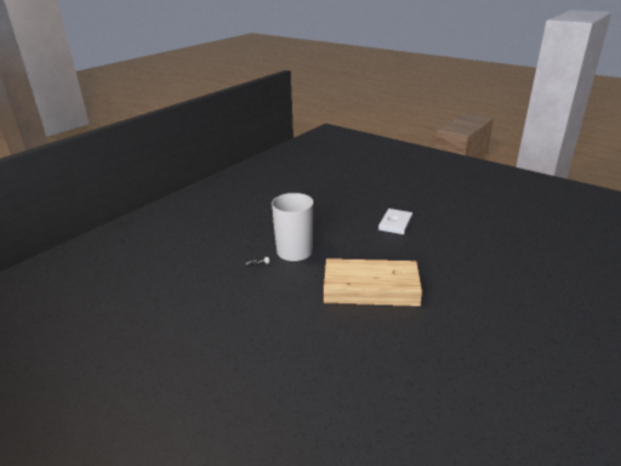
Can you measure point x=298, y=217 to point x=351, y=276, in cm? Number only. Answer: 13.2
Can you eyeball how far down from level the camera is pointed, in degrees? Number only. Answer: 31
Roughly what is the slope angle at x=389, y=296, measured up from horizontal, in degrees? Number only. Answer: 89
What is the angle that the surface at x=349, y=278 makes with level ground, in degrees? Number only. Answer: 0
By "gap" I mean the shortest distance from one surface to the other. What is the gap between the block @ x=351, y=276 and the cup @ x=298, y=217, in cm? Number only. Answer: 5.5
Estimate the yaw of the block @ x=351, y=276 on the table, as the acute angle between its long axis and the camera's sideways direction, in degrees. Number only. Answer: 5
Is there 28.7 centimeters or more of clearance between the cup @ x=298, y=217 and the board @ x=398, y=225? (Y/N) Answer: N
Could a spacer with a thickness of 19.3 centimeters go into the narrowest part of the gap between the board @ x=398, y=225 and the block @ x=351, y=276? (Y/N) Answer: N
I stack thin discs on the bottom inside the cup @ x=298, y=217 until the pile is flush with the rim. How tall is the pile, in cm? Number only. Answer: 9.3
